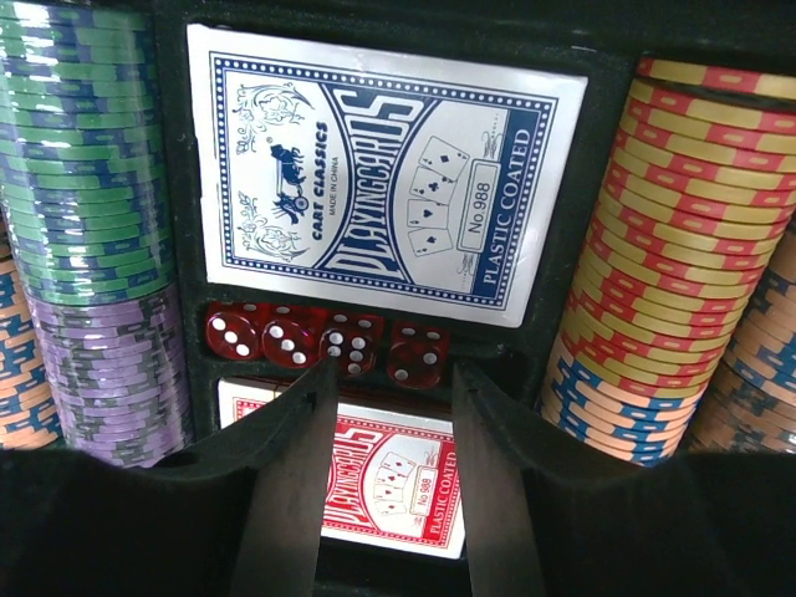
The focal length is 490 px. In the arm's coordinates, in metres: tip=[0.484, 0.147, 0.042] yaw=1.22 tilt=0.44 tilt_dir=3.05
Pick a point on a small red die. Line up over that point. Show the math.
Small red die: at (418, 348)
Where the gripper would land: (393, 368)
Gap right in the image ~ 0.007 m
Gap up in the image ~ 0.009 m
Image right, in the arm's axes = (cos(yaw), sin(yaw)) = (cos(1.22), sin(1.22)) = (0.344, 0.939)
Image up, in the arm's axes = (-sin(yaw), cos(yaw)) = (-0.939, 0.344)
Move = gap right * image right + gap up * image up = 0.007 * (0.344, 0.939) + 0.009 * (-0.939, 0.344) = (-0.006, 0.010) m
Target = tip + move = (0.484, 0.147) + (-0.006, 0.010) = (0.478, 0.157) m
Distance to move = sqrt((-0.006)**2 + 0.010**2) = 0.012 m
Lined up before the move (within 0.02 m)? 0.012 < 0.02, so yes
